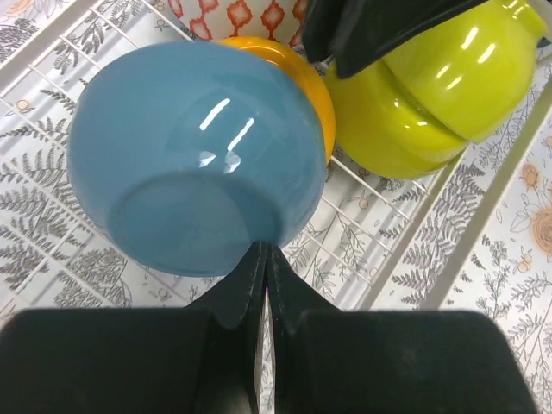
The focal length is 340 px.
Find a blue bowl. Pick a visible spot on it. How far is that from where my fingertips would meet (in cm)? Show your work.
Where the fingertips would meet: at (266, 251), depth ~ 14.9 cm
Blue bowl: at (196, 163), depth ~ 11.0 cm
Forward = object depth - fingertip depth = 11.0 - 14.9 = -3.9 cm
Right of the fingertips ~ -2.2 cm
Down from the fingertips ~ -3.3 cm
Total distance = sqrt(forward**2 + right**2 + down**2) = sqrt((-3.9)**2 + (-2.2)**2 + (-3.3)**2) = 5.6 cm
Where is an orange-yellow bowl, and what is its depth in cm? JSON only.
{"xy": [271, 51], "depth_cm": 19.7}
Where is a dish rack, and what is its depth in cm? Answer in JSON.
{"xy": [58, 263], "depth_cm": 22.9}
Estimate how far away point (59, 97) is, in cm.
24.5
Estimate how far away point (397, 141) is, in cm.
20.3
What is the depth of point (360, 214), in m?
0.276
